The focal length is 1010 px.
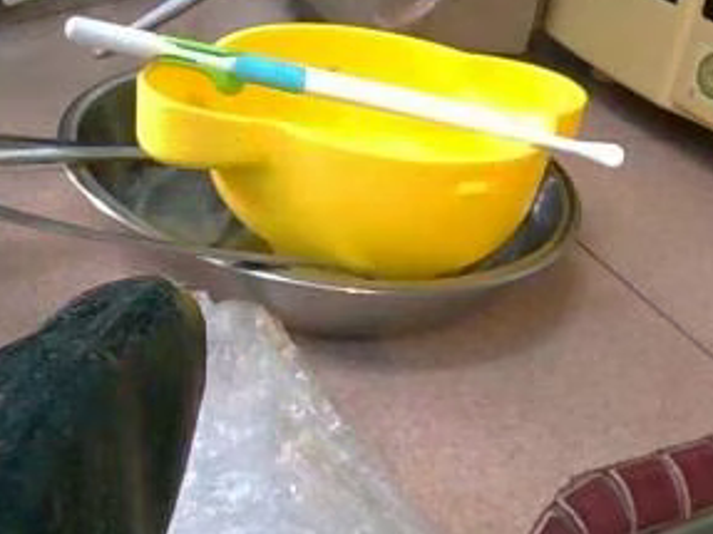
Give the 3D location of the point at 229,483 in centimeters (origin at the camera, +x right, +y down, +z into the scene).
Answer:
(-2.0, 3.4, 15.8)

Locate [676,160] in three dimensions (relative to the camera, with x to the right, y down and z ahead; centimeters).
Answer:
(14.3, -4.8, 43.8)

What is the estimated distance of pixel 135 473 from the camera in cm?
8.4

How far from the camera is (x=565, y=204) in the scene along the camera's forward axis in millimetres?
314

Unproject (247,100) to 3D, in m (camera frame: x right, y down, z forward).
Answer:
(-0.030, -0.045, 0.275)

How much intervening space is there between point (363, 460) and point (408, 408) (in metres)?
0.086

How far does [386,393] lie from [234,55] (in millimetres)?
98

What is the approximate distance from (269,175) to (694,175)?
0.236 m

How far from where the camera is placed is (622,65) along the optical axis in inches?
17.83

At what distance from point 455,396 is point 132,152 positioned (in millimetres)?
117

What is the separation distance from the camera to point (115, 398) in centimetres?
7.9

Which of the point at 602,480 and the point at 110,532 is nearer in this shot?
the point at 110,532

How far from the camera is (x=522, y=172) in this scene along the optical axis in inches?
10.76

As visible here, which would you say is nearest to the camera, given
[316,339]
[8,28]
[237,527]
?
[237,527]

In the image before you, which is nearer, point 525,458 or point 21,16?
point 525,458

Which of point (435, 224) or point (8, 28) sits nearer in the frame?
point (435, 224)

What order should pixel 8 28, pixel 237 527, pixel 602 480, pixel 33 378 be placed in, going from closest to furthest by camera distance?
pixel 33 378, pixel 237 527, pixel 602 480, pixel 8 28

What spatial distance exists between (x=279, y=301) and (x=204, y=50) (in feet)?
0.228

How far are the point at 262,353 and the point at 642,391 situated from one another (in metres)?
0.140

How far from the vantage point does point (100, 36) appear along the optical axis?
263mm

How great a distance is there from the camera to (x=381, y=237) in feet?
0.878

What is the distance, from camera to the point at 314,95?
26.8 centimetres

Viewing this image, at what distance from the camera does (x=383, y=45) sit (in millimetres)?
337
